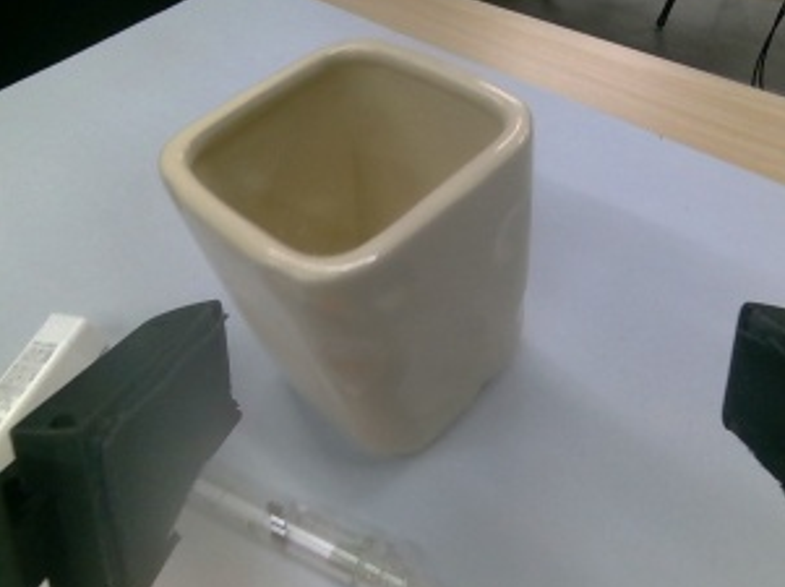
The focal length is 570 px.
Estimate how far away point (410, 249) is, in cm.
12.7
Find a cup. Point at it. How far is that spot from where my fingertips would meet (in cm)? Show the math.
Where the fingertips would meet: at (469, 321), depth ≈ 11.2 cm
Cup: at (350, 178), depth ≈ 21.2 cm
Forward = object depth − fingertip depth = 21.2 − 11.2 = 10.0 cm
Right of the fingertips ≈ -3.6 cm
Down from the fingertips ≈ -4.8 cm
Total distance = √(forward² + right² + down²) = √(10.0² + (-3.6)² + (-4.8)²) = 11.7 cm
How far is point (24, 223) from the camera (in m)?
0.309
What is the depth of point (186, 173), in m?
0.143
